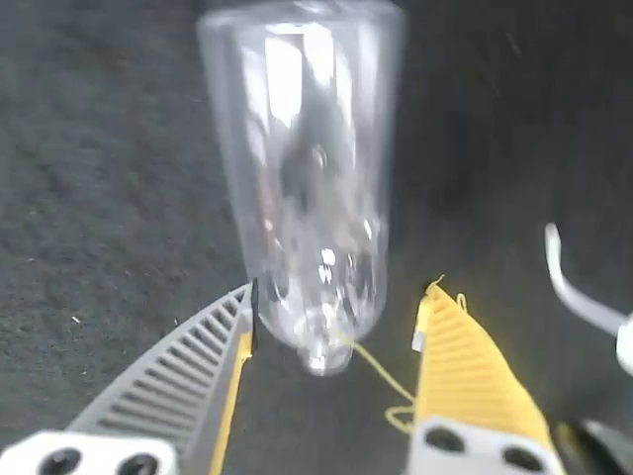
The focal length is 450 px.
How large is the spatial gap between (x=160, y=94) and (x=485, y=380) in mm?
109

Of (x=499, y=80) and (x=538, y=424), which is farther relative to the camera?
(x=499, y=80)

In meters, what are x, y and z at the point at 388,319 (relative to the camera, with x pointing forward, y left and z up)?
(0.175, -0.032, -0.034)

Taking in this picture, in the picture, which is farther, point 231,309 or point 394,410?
point 394,410

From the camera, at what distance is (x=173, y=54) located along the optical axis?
0.401ft

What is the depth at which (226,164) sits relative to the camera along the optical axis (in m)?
0.136

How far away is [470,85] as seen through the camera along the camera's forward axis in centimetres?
13.3

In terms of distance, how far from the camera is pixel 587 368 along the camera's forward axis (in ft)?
0.647

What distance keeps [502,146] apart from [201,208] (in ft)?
0.322

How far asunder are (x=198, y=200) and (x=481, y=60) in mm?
94

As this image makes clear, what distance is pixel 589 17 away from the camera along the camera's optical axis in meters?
0.124

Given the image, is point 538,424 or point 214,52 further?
point 214,52

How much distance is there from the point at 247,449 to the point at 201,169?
5.46 inches

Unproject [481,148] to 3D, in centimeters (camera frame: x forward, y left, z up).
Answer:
(14.3, -5.6, 2.6)

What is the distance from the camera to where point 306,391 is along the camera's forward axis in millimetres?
191

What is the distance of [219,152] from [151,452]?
0.283 feet

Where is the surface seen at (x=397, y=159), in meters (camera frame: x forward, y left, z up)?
(0.142, -0.029, 0.023)

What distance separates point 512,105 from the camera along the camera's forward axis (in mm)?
137

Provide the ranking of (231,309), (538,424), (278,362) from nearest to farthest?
(538,424) → (231,309) → (278,362)

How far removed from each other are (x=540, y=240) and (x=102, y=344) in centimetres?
16.6

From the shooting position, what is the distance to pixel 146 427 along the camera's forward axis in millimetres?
81

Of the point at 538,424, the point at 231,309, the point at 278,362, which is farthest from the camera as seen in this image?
the point at 278,362

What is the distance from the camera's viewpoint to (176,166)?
138mm
